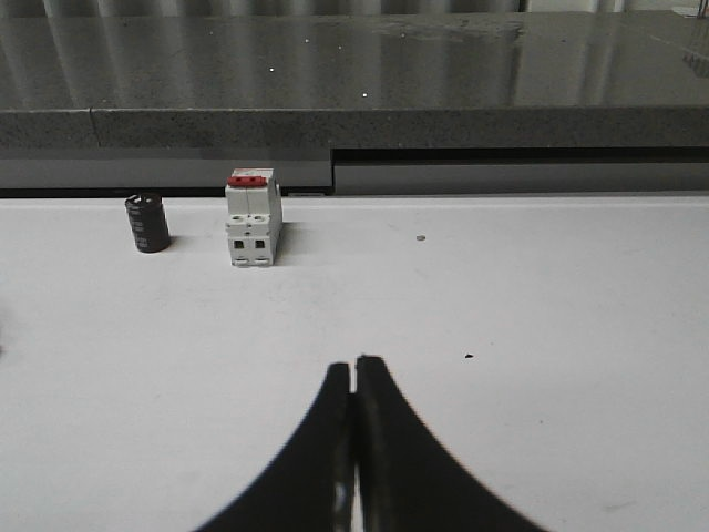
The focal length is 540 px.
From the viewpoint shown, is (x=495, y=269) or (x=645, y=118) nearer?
(x=495, y=269)

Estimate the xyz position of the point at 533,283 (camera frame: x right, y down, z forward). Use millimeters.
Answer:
(147, 24, 442)

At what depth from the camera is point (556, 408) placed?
1.080ft

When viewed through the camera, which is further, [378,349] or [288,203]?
[288,203]

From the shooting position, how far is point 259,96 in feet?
1.820

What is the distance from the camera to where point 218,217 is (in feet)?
1.783

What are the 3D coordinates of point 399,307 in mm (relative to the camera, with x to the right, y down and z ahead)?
(37, 41, 414)

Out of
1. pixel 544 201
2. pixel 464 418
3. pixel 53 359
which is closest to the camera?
pixel 464 418

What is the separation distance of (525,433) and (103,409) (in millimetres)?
250

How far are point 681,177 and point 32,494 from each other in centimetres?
62.2

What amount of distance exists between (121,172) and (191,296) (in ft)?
0.705

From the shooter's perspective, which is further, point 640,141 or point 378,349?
point 640,141

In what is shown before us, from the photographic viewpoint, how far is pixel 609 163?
0.565 meters

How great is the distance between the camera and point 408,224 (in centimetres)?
52.8

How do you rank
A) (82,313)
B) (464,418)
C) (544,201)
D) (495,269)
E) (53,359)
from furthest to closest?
(544,201) > (495,269) > (82,313) > (53,359) > (464,418)

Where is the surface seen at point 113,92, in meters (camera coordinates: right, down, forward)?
(-0.246, -0.166, 0.570)

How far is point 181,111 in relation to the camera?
51.9cm

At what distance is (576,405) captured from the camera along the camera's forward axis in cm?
33.1

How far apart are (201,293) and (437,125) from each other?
0.269m

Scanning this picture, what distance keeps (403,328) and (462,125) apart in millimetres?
229

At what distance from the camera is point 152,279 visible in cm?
45.2

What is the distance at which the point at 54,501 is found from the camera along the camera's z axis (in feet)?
0.920

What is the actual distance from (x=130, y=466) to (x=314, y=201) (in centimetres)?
33.5
